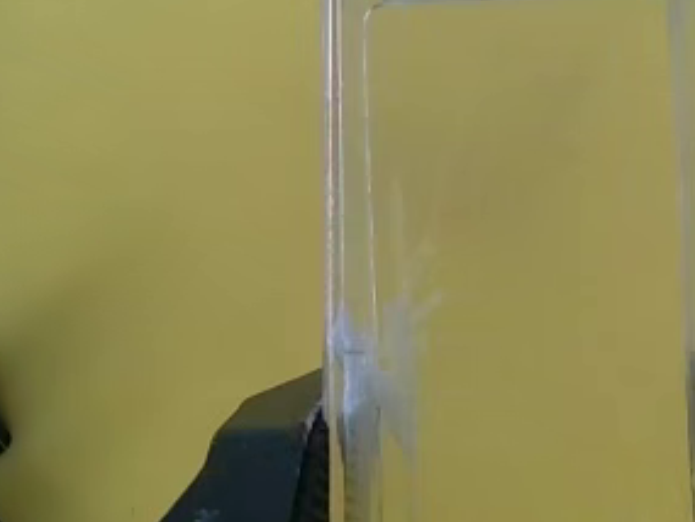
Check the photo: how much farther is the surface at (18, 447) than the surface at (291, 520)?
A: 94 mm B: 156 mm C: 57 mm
B
